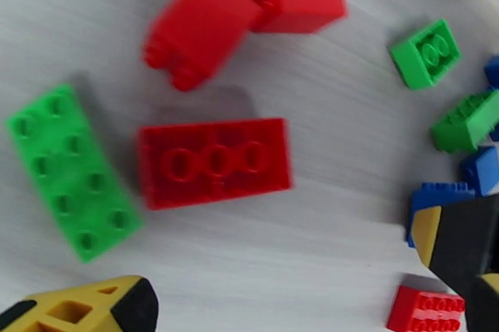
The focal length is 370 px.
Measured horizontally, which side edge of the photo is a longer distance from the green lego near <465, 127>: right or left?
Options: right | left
left
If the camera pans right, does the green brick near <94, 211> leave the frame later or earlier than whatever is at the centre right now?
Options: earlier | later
earlier
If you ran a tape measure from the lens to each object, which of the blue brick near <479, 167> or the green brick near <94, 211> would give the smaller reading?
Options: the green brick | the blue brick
the green brick
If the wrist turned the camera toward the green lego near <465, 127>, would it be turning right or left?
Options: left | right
right
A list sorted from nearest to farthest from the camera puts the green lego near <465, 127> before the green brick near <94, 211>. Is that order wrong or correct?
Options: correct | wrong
wrong
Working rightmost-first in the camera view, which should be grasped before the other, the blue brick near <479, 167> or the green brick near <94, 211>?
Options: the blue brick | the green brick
the blue brick
